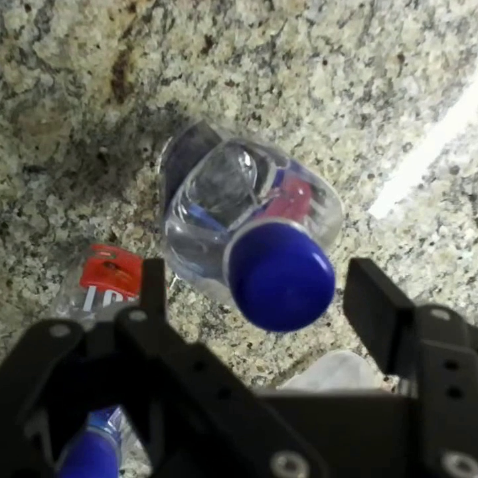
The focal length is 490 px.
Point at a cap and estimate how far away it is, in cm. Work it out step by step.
Position in the image: (279, 271)
Edges: (245, 226), (309, 323)
Size in the image = √((309 − 245)² + (323 − 226)²) = 116 px
Actual size ≈ 3.6 cm
Depth = focal length × actual size ÷ size in the image = 490 × 3.6 ÷ 116 = 15.2 cm
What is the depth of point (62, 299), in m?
0.298
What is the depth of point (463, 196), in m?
0.324
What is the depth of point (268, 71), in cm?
29.2
